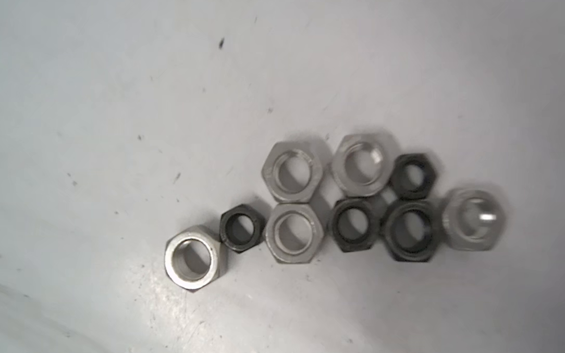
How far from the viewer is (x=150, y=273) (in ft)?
0.55

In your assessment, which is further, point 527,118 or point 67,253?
point 67,253

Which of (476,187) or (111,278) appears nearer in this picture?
(476,187)

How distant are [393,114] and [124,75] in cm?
12.9

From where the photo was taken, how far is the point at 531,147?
15.0cm

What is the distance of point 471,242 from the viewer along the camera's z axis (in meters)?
0.15

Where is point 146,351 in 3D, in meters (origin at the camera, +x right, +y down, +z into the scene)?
(-0.063, 0.077, 0.165)

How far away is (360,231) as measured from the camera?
0.15m

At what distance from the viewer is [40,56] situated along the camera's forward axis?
7.43 inches

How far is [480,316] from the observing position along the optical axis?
144 millimetres

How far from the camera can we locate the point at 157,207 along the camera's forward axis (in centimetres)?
17.2

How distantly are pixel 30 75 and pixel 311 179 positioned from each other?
145mm

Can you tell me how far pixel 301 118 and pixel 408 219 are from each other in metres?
0.07

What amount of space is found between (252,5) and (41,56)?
105 mm

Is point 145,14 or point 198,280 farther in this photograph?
point 145,14

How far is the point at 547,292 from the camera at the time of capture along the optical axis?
0.14m

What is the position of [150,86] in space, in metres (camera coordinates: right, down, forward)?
(-0.061, -0.039, 0.179)

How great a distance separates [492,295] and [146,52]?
0.632 feet

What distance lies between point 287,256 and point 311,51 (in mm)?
90

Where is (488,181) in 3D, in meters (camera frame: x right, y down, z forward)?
(0.094, 0.002, 0.151)

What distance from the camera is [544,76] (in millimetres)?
153
